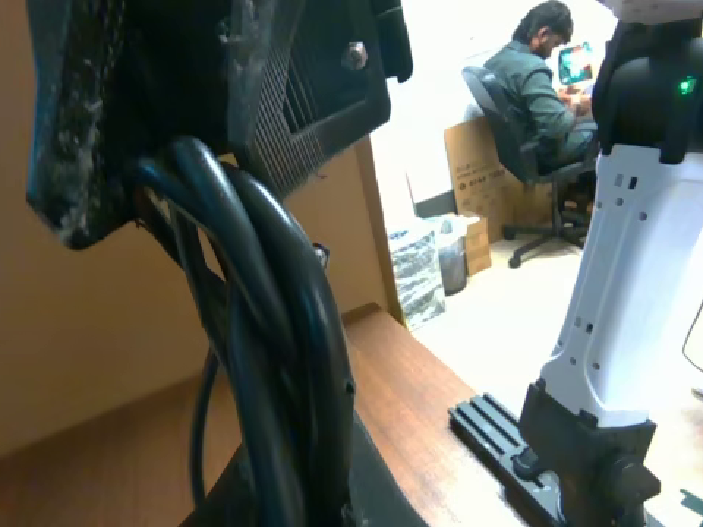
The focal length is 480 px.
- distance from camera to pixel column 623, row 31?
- 0.32 m.
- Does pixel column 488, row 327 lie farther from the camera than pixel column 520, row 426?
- Yes.
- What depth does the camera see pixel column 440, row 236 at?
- 2.45 m.
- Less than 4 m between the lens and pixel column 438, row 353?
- Yes.
